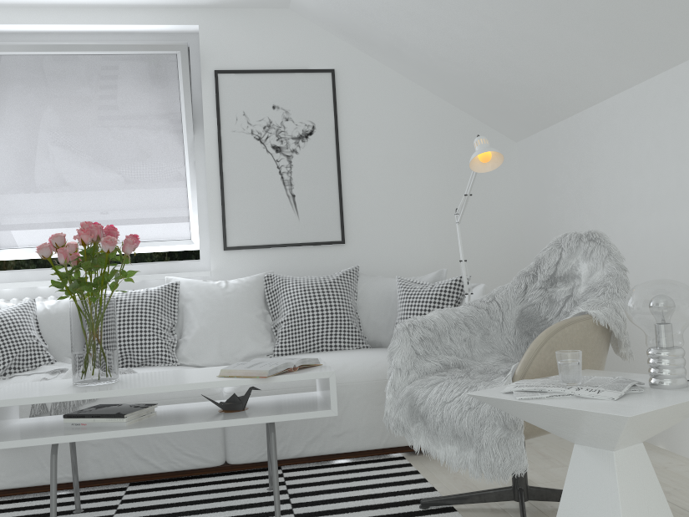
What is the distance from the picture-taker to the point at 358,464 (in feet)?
11.0

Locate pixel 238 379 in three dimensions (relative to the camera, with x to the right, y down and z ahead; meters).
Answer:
(-0.37, 0.42, 2.62)

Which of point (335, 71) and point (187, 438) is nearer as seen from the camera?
point (187, 438)

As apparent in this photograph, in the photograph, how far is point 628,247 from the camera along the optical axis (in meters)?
3.43

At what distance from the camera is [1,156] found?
4.41m

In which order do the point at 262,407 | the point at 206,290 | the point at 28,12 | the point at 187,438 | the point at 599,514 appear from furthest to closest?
the point at 28,12 > the point at 206,290 > the point at 187,438 > the point at 262,407 > the point at 599,514

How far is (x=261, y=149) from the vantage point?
442cm

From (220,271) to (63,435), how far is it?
75.6 inches

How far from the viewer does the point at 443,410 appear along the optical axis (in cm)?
240

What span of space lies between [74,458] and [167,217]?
2132 millimetres

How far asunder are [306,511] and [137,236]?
3.98ft

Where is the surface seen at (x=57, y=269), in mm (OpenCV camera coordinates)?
(-1069, 39, 2799)

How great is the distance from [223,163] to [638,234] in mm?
2351

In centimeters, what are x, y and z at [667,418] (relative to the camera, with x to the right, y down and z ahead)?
(78, 38, 177)

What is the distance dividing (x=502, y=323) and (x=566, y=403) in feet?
3.73

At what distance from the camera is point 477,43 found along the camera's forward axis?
12.0 feet

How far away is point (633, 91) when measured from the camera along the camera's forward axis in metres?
3.30

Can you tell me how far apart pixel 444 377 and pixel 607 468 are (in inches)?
30.2

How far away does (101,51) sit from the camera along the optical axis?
4.19 metres

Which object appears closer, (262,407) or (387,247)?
(262,407)

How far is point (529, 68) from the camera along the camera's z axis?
11.9 feet

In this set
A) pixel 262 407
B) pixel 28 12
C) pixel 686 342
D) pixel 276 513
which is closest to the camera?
pixel 276 513

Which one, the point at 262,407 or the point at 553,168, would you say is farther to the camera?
the point at 553,168
